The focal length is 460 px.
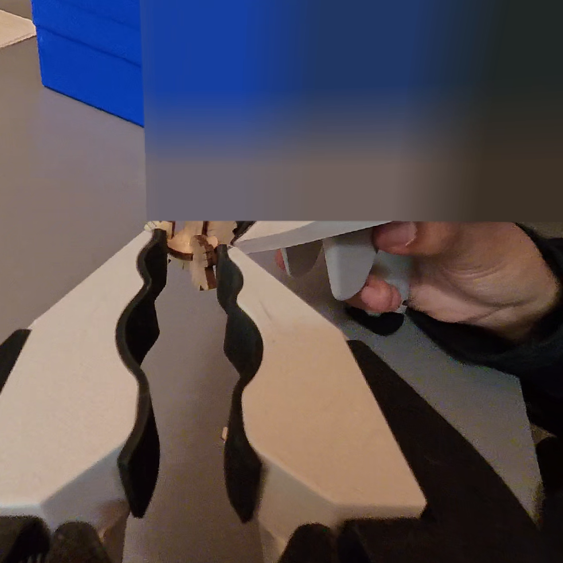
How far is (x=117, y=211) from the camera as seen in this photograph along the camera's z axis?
11.80 inches

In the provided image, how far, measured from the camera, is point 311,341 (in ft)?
0.314

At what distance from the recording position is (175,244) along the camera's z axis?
5.56 inches

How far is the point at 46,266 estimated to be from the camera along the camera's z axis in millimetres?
243

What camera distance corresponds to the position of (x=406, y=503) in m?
0.068

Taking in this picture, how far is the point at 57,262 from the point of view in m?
0.247

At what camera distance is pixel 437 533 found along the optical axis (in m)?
0.065

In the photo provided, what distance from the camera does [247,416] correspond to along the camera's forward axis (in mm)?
77

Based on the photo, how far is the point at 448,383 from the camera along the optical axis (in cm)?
29.4
